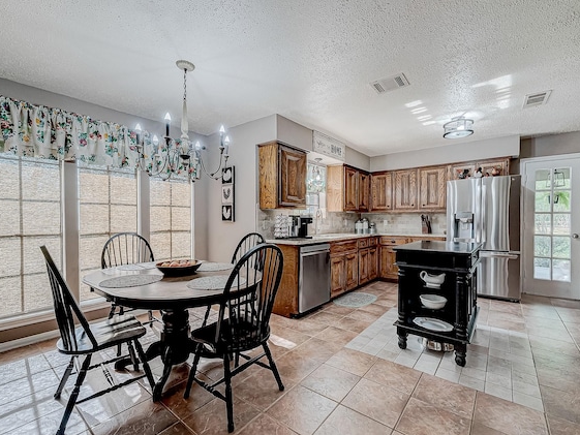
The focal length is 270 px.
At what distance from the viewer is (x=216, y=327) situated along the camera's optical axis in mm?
1893

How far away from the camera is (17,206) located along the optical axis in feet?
9.35

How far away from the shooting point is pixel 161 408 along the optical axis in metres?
1.80

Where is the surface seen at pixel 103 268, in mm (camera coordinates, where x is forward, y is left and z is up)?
(2669, 1747, -478)

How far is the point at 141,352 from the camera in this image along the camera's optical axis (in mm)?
1840

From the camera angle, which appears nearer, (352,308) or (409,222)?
(352,308)

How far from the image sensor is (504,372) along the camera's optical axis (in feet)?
6.87

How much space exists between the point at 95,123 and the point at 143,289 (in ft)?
7.92

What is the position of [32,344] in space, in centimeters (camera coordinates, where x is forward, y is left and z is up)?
(280, 252, -125)

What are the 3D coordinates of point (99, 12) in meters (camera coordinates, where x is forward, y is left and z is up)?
(1.84, 1.23, 1.33)

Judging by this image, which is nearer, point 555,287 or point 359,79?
point 359,79

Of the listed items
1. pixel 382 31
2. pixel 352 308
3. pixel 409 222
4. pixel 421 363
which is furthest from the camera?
pixel 409 222

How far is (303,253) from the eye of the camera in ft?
11.2

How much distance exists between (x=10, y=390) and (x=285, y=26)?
3234mm

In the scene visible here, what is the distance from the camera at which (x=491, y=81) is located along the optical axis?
2.53 meters

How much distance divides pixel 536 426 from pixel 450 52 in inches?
103

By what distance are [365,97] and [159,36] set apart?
2.00 metres

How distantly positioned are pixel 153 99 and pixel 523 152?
18.0 ft

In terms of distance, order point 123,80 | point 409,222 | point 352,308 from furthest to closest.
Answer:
point 409,222
point 352,308
point 123,80

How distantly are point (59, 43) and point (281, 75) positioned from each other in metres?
1.73

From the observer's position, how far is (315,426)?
1.61 metres

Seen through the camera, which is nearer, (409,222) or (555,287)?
(555,287)

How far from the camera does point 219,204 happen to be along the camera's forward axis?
13.8 ft
